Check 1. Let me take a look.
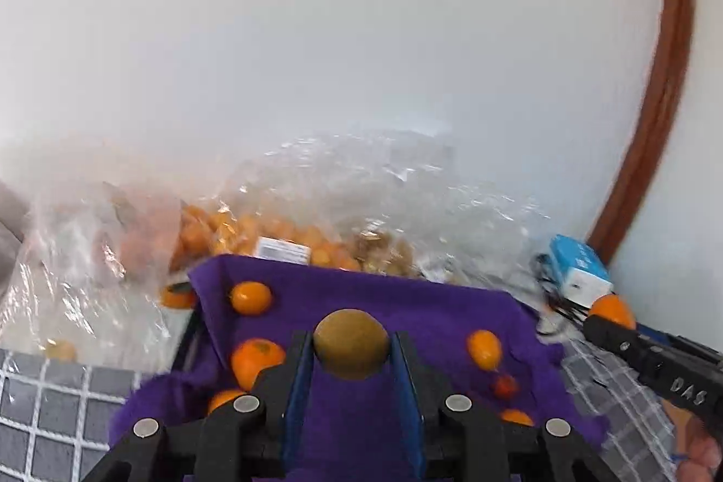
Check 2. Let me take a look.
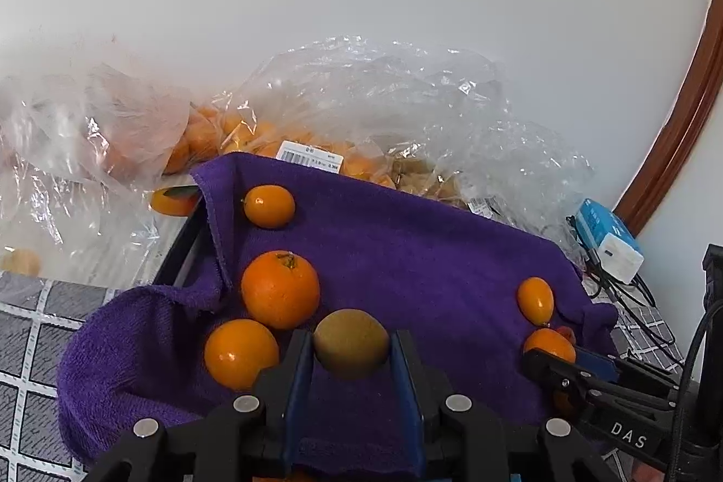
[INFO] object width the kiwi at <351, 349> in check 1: 2.7 cm.
